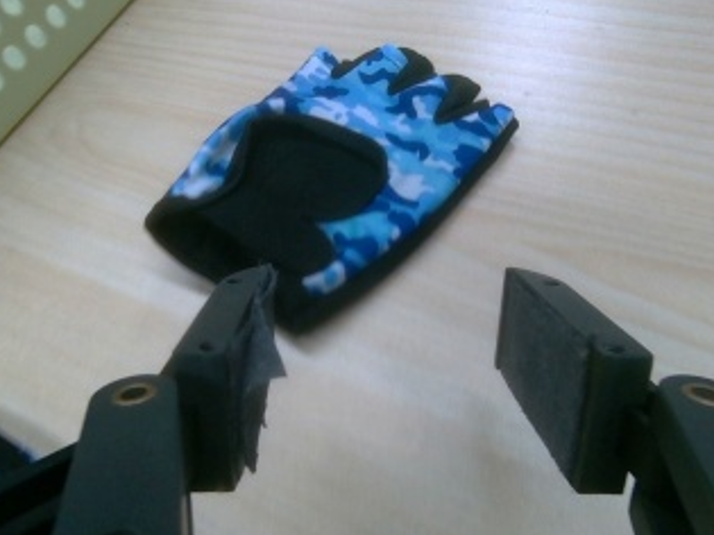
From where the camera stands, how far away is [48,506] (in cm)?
5.9

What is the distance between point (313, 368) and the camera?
148 mm

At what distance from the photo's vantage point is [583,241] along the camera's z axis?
159 mm

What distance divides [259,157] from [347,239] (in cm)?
4.9

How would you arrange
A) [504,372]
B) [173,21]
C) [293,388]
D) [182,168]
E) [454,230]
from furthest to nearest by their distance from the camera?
1. [173,21]
2. [182,168]
3. [454,230]
4. [293,388]
5. [504,372]

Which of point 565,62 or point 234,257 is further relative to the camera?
point 565,62

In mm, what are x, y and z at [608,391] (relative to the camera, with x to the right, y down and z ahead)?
(36, 18, 71)

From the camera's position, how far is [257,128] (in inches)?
6.92

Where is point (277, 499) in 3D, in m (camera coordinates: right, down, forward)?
(-0.021, 0.062, 0.130)

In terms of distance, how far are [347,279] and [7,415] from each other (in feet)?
0.382

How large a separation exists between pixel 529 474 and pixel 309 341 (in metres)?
0.071

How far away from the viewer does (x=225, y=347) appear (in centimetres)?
7.0

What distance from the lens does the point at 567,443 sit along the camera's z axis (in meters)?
0.078

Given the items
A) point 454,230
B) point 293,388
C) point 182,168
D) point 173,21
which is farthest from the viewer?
point 173,21

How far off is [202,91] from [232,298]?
0.544ft

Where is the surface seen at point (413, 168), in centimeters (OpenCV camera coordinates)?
(1.9, -3.4, 17.0)

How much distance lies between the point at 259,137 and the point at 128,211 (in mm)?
61

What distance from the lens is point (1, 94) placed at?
8.28 inches

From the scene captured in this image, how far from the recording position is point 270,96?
0.608 feet

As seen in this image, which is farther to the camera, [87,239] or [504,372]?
[87,239]

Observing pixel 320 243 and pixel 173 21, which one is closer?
pixel 320 243

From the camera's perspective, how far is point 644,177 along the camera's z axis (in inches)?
6.62

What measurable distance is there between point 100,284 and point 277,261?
0.074m
